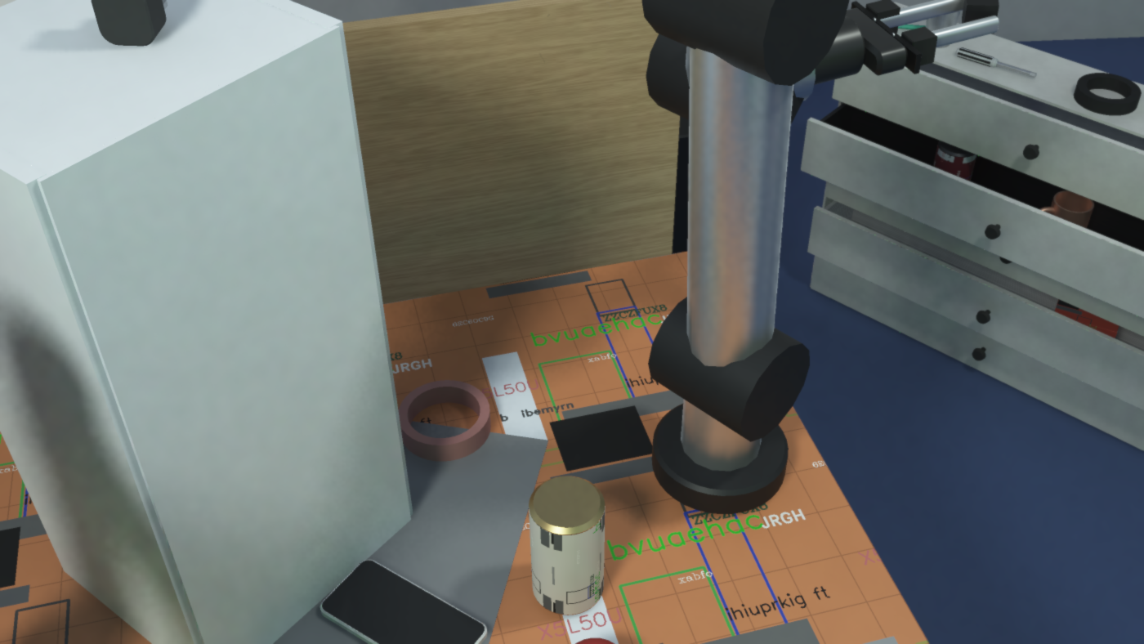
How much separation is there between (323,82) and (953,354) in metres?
1.99

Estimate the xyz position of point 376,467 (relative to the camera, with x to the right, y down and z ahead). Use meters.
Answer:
(-0.178, 0.132, 1.097)

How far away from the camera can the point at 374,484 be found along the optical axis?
1106mm

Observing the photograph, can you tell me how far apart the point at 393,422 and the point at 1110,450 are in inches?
69.93

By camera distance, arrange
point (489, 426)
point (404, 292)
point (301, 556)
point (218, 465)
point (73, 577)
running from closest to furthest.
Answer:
point (218, 465) < point (301, 556) < point (73, 577) < point (489, 426) < point (404, 292)

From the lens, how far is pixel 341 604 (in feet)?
3.60

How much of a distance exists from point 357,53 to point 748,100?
620 millimetres

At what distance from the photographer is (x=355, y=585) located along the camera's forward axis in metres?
1.11

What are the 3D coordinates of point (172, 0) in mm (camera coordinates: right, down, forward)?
(-288, -232, 871)

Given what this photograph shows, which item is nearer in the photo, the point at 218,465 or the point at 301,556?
the point at 218,465

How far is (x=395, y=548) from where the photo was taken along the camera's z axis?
115.6 cm

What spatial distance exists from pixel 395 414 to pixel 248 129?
361 mm

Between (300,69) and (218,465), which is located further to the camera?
(218,465)

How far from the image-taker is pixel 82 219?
73.1 cm

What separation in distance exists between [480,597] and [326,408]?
245 millimetres

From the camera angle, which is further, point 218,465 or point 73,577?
point 73,577

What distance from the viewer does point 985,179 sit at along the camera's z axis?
7.698 ft

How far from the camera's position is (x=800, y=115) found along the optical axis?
3324 millimetres

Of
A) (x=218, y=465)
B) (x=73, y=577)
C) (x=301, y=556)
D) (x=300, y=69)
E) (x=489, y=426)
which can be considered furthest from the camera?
(x=489, y=426)

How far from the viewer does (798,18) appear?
2.744ft

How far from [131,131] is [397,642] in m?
0.53

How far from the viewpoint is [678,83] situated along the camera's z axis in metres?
1.11

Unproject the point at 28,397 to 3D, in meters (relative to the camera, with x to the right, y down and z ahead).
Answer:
(-0.412, 0.057, 0.914)
